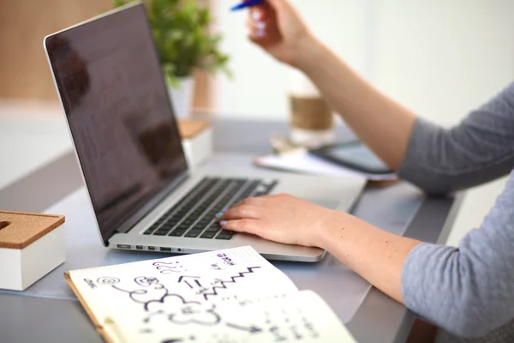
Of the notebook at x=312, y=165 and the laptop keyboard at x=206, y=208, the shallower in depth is the laptop keyboard.
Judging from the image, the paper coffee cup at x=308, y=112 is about 0.4 feet long.
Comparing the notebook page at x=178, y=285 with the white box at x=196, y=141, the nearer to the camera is the notebook page.
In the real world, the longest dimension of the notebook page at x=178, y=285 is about 0.7 feet.
